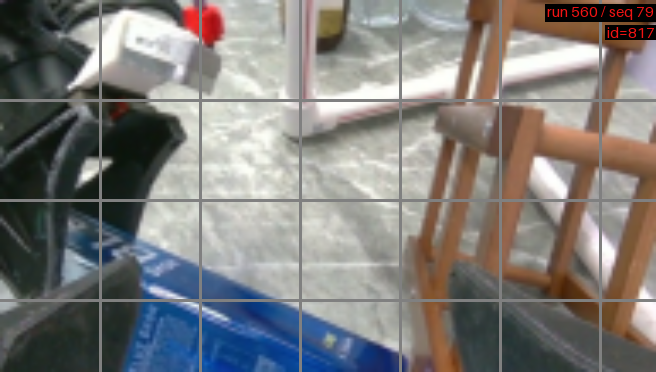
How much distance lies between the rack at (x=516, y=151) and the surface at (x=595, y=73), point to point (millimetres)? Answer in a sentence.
Going straight from the rack at (x=516, y=151) to the surface at (x=595, y=73) covers 480 millimetres.

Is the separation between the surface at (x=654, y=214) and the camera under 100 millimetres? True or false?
False.

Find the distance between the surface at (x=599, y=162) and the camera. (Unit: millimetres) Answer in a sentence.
Seen from the camera, the surface at (x=599, y=162) lies at a depth of 204 millimetres.

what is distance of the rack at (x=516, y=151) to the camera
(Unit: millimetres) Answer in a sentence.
The range from the camera to the rack at (x=516, y=151) is 197 millimetres.

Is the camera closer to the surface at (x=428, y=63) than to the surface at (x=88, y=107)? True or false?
False.

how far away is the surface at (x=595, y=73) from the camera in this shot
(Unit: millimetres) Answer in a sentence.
The distance between the camera and the surface at (x=595, y=73) comes out to 602 millimetres.

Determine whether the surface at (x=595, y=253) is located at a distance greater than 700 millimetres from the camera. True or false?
False.

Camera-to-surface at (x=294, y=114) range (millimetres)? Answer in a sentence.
The depth of the surface at (x=294, y=114) is 470 millimetres.

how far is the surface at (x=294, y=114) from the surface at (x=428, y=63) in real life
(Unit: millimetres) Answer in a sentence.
The actual distance between the surface at (x=428, y=63) and the surface at (x=294, y=114) is close to 198 millimetres.

